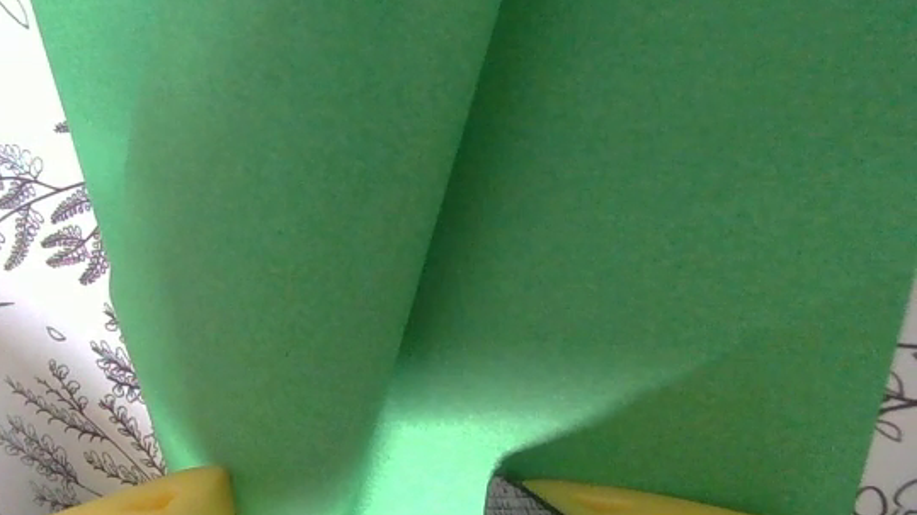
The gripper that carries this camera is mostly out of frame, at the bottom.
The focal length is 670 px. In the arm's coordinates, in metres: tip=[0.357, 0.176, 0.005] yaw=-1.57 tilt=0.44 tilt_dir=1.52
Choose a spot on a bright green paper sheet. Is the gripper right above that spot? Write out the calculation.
Bright green paper sheet: pixel (657, 33)
Spot straight below the gripper: (391, 483)
Error right in the picture ~ 0.026 m
Error up in the picture ~ 0.063 m
Picture right, in the arm's axes = (cos(yaw), sin(yaw)) = (cos(-1.57), sin(-1.57)) = (0.001, -1.000)
Picture up, in the arm's axes = (-sin(yaw), cos(yaw)) = (1.000, 0.001)
Move = error right * picture right + error up * picture up = 0.026 * (0.001, -1.000) + 0.063 * (1.000, 0.001) = (0.063, -0.026) m
New position = tip + move = (0.357, 0.176) + (0.063, -0.026) = (0.420, 0.150) m
Length of the move = sqrt(0.063**2 + (-0.026)**2) = 0.068 m
Lined up (within 0.02 m)? 0.068 >= 0.02, so no
